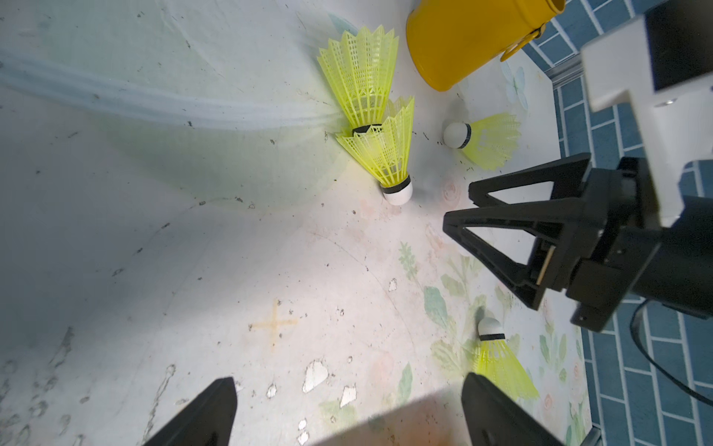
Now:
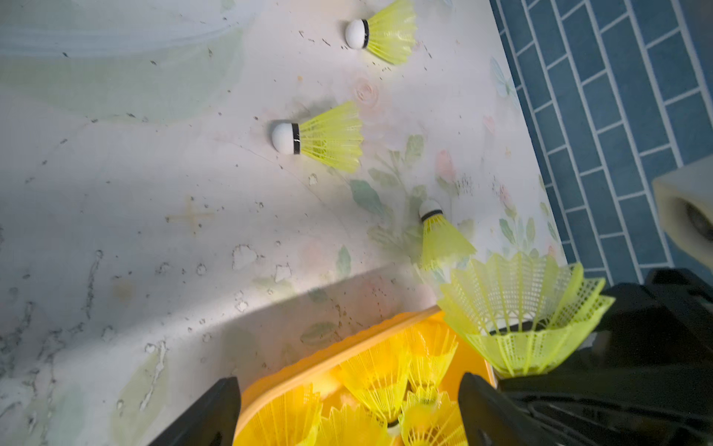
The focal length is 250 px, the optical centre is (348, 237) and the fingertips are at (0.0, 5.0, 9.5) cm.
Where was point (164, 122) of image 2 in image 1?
[269, 209]
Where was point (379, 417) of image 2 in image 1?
out of view
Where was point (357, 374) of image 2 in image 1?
out of view
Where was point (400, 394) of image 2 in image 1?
out of view
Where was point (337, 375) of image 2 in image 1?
out of view
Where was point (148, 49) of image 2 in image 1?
[270, 127]
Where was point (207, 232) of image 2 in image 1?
[286, 343]
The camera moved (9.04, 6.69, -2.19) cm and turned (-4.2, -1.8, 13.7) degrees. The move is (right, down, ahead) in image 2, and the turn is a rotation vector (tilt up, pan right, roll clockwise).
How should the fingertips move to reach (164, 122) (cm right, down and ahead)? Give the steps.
Match in image 1: (269, 209)
Lens distortion: small
Without the rotation = (269, 209) rotated by (4.2, 1.8, -13.7) degrees = (270, 209)
Parallax in x = 270 - 164 = 106 px
Pixels from centre = 270 - 348 = -78 px
Depth = (focal length * move right - pixels from centre * move ahead) / parallax = (250 * 9.04 - (-78) * (-2.19)) / 106 = (2260 - 170.82) / 106 = 2089.18 / 106 = 19.7 cm
Right of the camera ≈ -14.5 cm
Down from the camera ≈ -8.6 cm
Offset = (right, down, depth) - fingertips = (-14.5, -8.6, 19.7) - (0.0, 5.0, 9.5) = (-14.5, -13.6, 10.2) cm
If I closed now, would that point be between the fingertips? no
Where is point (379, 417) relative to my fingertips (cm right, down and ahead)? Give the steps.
Match in image 1: out of view, so can't triangulate
Depth ≈ 22.1 cm
Right of the camera ≈ 2.7 cm
Down from the camera ≈ 14.8 cm
Offset = (right, down, depth) - fingertips = (2.7, 14.8, 22.1) - (0.0, 5.0, 9.5) = (2.7, 9.8, 12.6) cm
If I closed now, would that point be between the fingertips? no
